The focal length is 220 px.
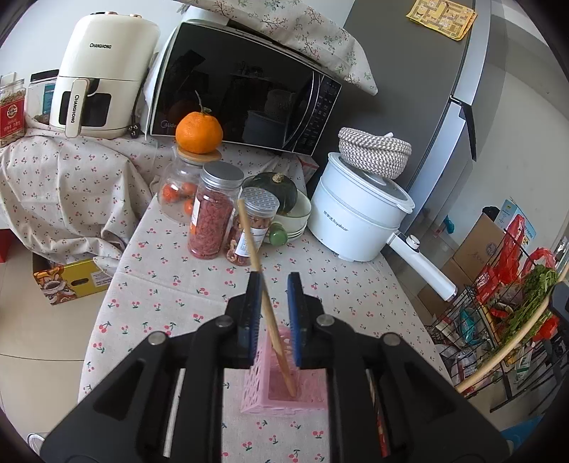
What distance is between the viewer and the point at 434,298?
89.9 centimetres

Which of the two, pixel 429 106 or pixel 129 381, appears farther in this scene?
pixel 429 106

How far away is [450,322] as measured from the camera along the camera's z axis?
1.449 feet

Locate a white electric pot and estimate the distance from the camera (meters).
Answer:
(356,217), 0.411 meters

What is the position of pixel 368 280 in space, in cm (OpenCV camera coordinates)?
(20.9, 12.7, 44.5)

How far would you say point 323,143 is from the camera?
753mm

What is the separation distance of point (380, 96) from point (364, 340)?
762mm

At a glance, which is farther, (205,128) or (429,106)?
(429,106)

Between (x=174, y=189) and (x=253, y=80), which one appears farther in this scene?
(x=253, y=80)

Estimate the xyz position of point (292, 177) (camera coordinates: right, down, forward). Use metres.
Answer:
(0.056, -0.150, 0.697)

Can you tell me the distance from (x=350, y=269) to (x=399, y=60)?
0.690m

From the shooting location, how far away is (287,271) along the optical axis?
386 millimetres

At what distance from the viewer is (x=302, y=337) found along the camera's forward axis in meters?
0.069

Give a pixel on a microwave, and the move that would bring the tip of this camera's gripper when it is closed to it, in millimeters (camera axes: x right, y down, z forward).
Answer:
(242, 89), offset (-69, -322, 272)

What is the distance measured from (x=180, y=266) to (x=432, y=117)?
72.1cm

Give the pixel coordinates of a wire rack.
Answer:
(498, 321)

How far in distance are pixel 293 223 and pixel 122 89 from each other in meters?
0.465

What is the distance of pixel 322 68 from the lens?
0.440 meters

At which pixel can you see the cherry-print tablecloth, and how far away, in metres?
(171, 285), 0.273 metres

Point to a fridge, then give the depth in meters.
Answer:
[427, 89], 0.444 meters

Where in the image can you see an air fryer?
[100, 75]

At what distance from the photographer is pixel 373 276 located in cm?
46.1

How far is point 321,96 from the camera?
0.495 meters
